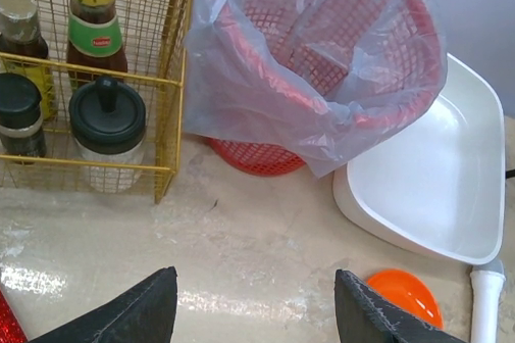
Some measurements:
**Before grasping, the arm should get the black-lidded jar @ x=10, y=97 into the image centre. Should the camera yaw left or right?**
left

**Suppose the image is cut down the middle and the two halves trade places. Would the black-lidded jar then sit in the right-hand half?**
yes

